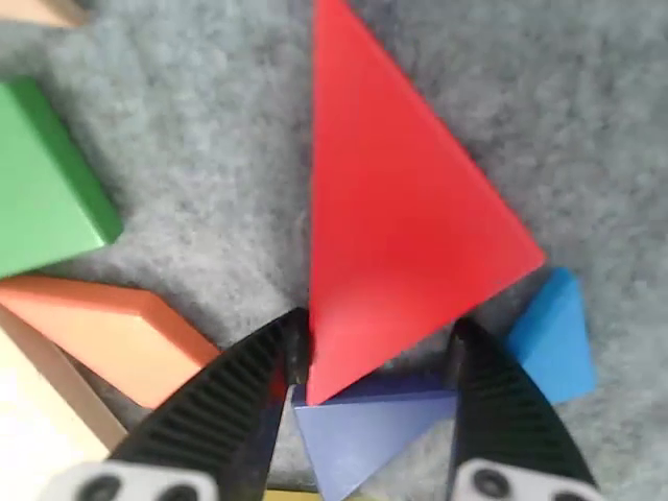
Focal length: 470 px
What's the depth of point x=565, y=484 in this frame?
7.2 centimeters
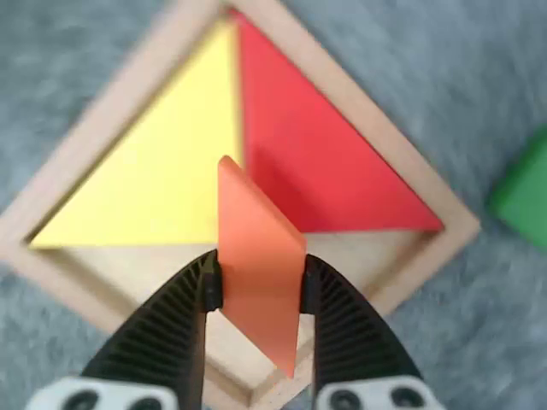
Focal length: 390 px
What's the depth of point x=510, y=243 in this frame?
15.9 centimeters
